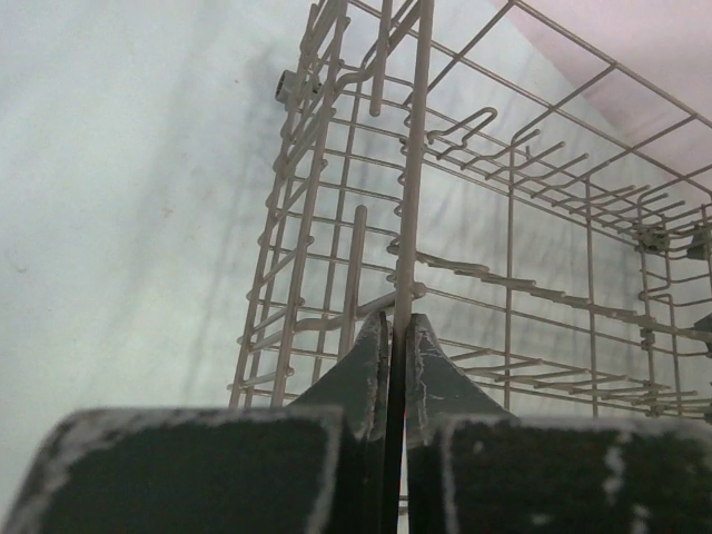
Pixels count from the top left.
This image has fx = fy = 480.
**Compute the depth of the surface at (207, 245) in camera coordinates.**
Approximately 35.6 cm.

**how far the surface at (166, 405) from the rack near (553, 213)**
Approximately 41.1 cm.

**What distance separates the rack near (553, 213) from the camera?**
Approximately 50.2 cm.

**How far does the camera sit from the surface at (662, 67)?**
Approximately 54.6 cm.

